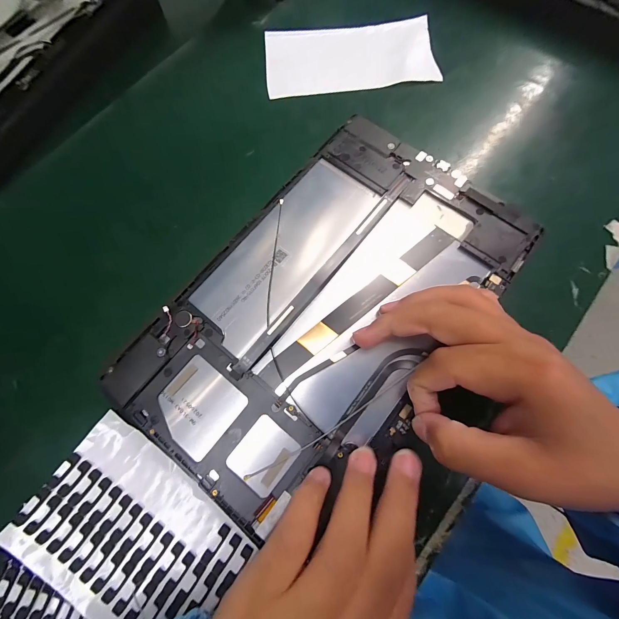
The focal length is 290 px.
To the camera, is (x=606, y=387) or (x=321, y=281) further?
(x=606, y=387)

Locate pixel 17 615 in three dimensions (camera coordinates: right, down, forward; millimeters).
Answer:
(-151, 159, 150)

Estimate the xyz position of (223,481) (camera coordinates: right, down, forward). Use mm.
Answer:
(-45, 89, 150)

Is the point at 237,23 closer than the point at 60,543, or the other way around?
the point at 60,543

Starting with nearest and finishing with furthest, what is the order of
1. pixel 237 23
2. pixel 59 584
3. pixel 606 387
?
pixel 59 584
pixel 606 387
pixel 237 23

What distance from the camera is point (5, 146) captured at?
0.230 metres

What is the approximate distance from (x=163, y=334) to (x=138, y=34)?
306 millimetres

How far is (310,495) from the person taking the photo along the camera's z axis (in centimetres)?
12.0

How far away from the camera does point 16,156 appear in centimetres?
23.3

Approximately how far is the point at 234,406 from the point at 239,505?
48 mm

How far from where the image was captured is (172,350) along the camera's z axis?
0.549 ft

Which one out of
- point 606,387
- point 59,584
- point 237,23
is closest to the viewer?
point 59,584

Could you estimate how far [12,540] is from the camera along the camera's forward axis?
15.3cm

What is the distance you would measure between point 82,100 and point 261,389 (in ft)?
1.000

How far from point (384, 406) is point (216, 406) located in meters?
0.092

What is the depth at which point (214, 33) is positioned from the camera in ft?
0.856

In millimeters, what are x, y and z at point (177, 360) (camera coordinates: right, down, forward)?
(-76, 30, 166)

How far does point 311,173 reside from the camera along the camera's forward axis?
19.6 cm

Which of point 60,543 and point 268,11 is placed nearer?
point 60,543

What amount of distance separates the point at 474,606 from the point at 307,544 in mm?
156

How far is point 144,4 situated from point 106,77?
0.270 feet

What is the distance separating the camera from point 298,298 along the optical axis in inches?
6.61

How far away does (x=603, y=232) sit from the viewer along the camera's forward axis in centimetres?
20.6
